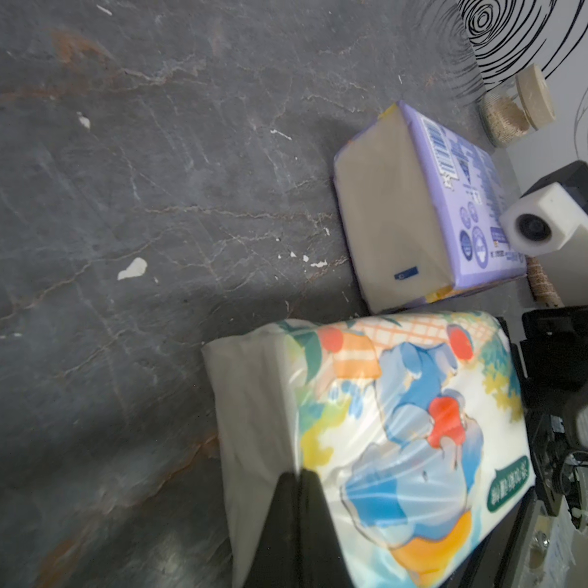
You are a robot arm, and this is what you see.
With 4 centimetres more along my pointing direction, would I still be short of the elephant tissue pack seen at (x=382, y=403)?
Nope
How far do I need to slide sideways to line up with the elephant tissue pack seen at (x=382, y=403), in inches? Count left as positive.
-1.1
